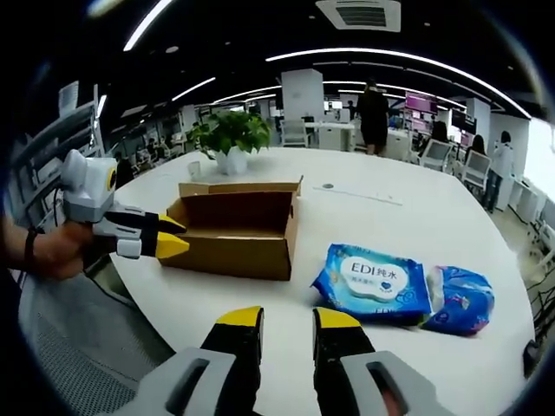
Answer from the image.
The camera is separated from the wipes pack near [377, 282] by 23.4 cm.
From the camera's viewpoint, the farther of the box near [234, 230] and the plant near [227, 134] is the plant.
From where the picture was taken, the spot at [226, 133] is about 64.9 cm away.
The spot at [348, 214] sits 44.7 cm from the camera.
